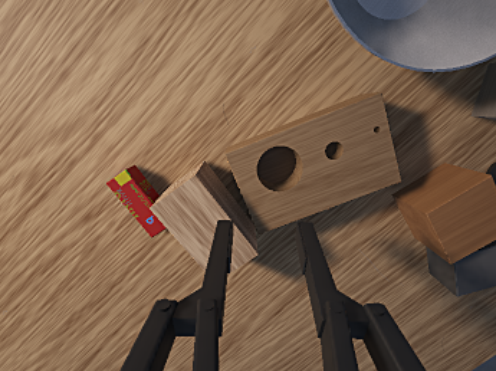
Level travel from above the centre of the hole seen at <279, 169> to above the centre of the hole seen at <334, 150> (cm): 4 cm
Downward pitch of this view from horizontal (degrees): 76 degrees
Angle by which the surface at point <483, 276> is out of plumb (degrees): 90 degrees
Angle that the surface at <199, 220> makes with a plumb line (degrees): 90 degrees
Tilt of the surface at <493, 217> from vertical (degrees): 90 degrees
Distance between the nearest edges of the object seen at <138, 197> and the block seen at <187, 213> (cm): 1 cm
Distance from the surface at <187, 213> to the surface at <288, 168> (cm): 9 cm
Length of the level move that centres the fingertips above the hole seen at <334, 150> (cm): 6 cm
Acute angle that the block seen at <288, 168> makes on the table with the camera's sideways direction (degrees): 21 degrees
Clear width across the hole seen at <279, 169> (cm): 3 cm
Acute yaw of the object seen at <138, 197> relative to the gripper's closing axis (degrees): 55 degrees
